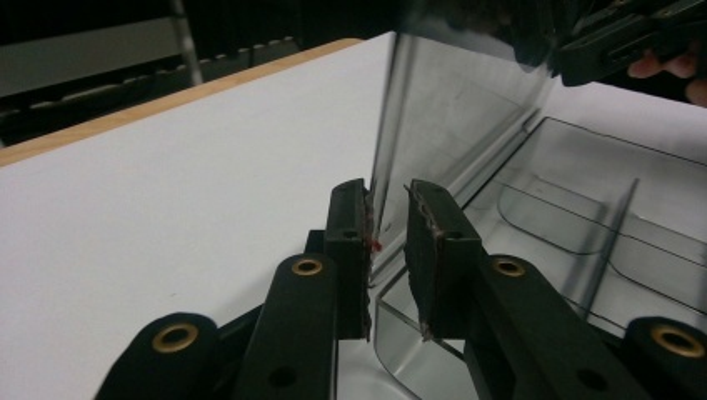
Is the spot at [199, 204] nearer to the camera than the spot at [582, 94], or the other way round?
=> The spot at [199, 204]
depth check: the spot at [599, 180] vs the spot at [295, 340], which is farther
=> The spot at [599, 180]
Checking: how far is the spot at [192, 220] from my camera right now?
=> Approximately 21.9 cm
